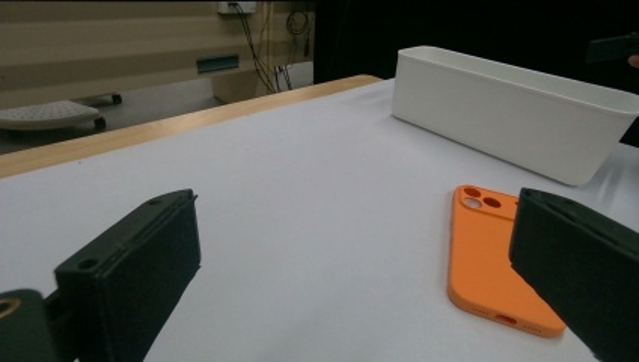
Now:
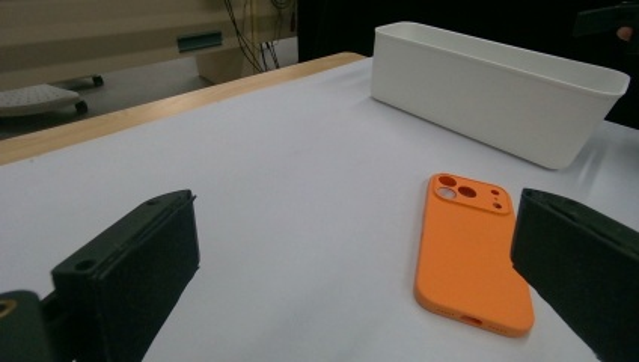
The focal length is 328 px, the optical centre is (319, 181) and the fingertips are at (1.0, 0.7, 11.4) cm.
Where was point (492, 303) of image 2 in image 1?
[525, 304]
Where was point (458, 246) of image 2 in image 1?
[488, 251]
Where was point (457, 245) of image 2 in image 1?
[486, 250]
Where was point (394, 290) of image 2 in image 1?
[426, 290]
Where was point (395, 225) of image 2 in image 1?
[424, 232]
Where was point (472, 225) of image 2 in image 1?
[499, 232]
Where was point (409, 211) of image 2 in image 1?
[436, 220]
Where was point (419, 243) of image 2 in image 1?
[449, 248]
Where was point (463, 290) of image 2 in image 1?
[496, 291]
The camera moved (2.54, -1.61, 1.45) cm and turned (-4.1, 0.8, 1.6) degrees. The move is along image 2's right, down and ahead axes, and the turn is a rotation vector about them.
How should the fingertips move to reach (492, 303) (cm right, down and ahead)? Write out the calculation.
Same point in image 1: (525, 304)
Lens distortion: small
Without the rotation = (525, 304) rotated by (4.1, -0.8, -1.6) degrees = (517, 271)
Disparity in y = 271 - 303 = -32 px
Pixels from centre = 271 - 181 = 90 px
Depth = (focal length * move down - pixels from centre * move ahead) / disparity = (328 * (-1.61) - 90 * 1.45) / (-32) = (-528.08 - 130.5) / (-32) = -658.58 / (-32) = 20.6 cm
Right of the camera = (x - centre x) * depth / focal length = (492 - 319) * 20.6 / 328 = 10.9 cm
Down from the camera = (y - centre y) * depth / focal length = (303 - 181) * 20.6 / 328 = 7.7 cm
From the fingertips = (right, down, depth) - fingertips = (10.9, 7.7, 20.6) - (1.0, 0.7, 11.4) = (9.9, 7.0, 9.2) cm
Would the fingertips close on that exact spot? no
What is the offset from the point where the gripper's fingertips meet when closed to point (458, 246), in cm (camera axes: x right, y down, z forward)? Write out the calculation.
Same point in image 1: (488, 251)
Lens distortion: small
Without the rotation = (488, 251) rotated by (4.1, -0.8, -1.6) degrees = (482, 222)
Disparity in x = 482 - 458 = 24 px
Pixels from centre = 482 - 319 = 163 px
Depth = (focal length * move right - pixels from centre * move ahead) / disparity = (328 * 2.54 - 163 * 1.45) / 24 = (833.12 - 236.35) / 24 = 596.77 / 24 = 24.9 cm
Right of the camera = (x - centre x) * depth / focal length = (458 - 319) * 24.9 / 328 = 10.6 cm
Down from the camera = (y - centre y) * depth / focal length = (246 - 181) * 24.9 / 328 = 4.9 cm
From the fingertips = (right, down, depth) - fingertips = (10.6, 4.9, 24.9) - (1.0, 0.7, 11.4) = (9.6, 4.2, 13.5) cm
Would the fingertips close on that exact spot? no
